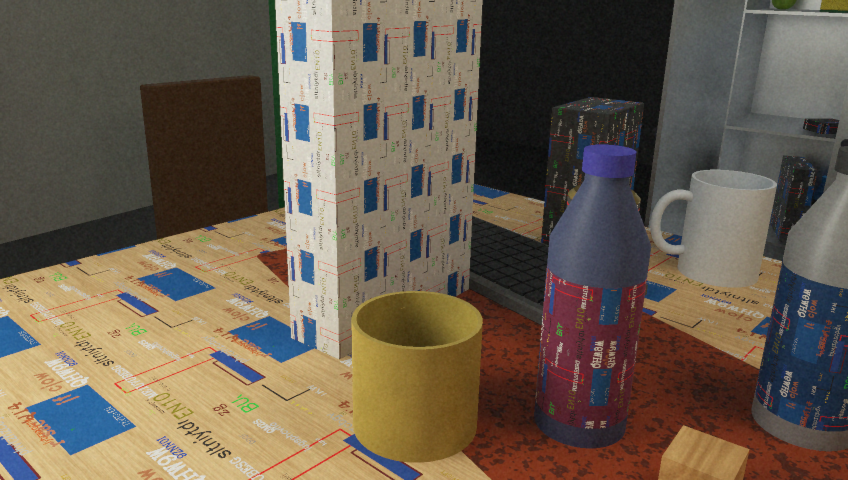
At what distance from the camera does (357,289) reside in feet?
1.796

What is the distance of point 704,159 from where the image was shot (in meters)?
1.924

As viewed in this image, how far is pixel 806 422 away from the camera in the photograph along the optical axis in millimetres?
451

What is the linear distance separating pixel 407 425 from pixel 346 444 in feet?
0.165

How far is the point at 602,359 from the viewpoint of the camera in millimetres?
429

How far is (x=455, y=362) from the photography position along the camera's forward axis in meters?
0.418

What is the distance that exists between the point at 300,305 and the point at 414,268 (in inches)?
4.03

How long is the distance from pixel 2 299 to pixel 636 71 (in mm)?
3832

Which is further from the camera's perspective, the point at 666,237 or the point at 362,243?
the point at 666,237

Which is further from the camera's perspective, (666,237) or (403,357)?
(666,237)

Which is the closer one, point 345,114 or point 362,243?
point 345,114

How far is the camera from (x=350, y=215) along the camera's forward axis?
0.522 meters

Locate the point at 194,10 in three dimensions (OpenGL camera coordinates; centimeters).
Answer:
(-101.1, 101.1, -311.1)

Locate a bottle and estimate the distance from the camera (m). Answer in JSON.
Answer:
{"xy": [593, 306], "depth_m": 0.418}

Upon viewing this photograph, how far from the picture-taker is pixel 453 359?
0.417 metres

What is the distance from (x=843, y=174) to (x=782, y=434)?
0.566 feet

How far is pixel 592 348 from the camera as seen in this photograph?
0.427 m

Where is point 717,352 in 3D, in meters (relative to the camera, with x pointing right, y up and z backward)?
(0.239, -0.092, -0.575)
